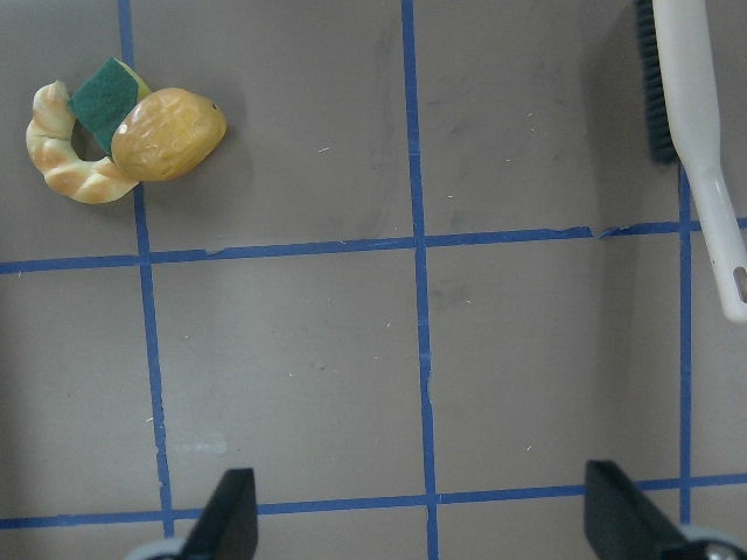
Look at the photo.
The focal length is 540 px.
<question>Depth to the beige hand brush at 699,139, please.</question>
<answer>approx. 42.3 centimetres</answer>
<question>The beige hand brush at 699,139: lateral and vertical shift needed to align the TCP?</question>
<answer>right: 23.9 centimetres, then up: 14.1 centimetres</answer>
